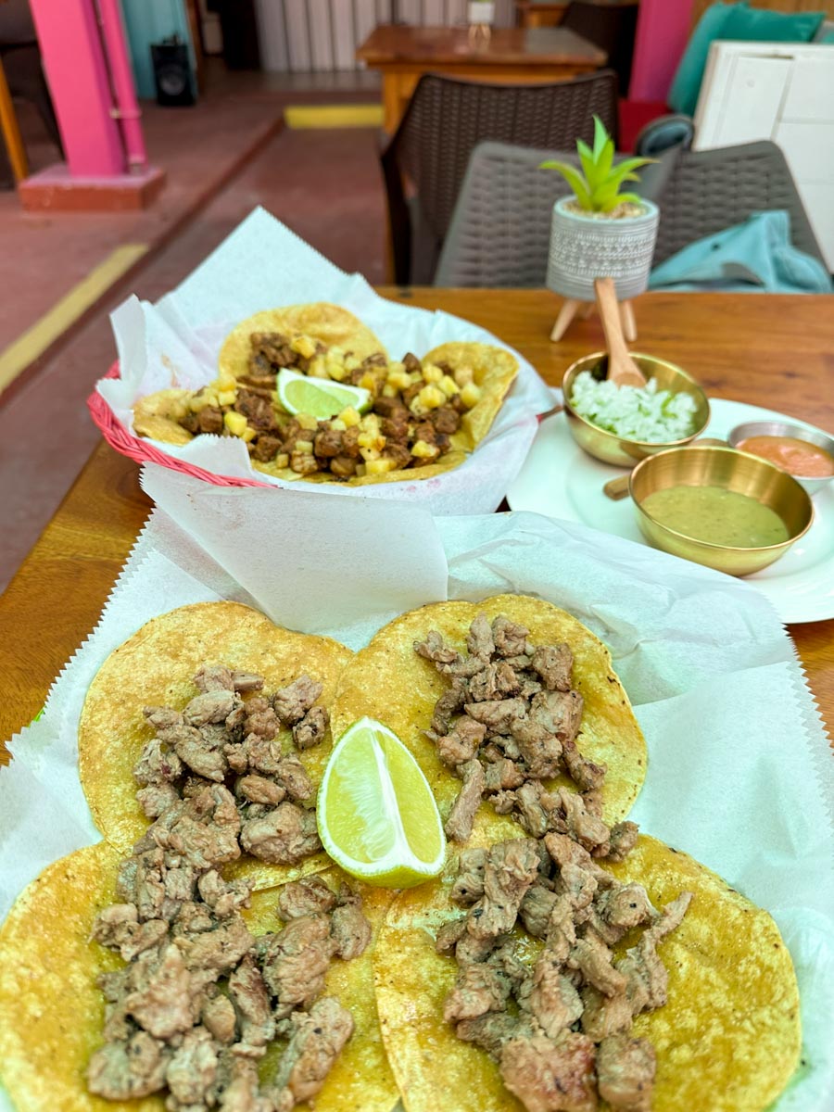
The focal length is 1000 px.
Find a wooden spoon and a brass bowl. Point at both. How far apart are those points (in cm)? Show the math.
Wooden spoon: at (615, 337), depth: about 56.3 cm
Brass bowl: at (726, 478), depth: about 47.8 cm
Difference across the image: about 9.3 cm
Depth difference = 56.3 - 47.8 = 8.5 cm
Straight-line distance = sqrt(difference across the image^2 + depth difference^2) = sqrt(9.3^2 + 8.5^2) = 12.6 cm
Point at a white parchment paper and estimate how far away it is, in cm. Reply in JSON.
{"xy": [289, 283], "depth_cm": 63.6}
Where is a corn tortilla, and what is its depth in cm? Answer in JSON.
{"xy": [421, 688], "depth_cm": 41.3}
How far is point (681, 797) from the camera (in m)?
0.372
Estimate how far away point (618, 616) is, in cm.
41.8
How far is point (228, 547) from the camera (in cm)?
42.0
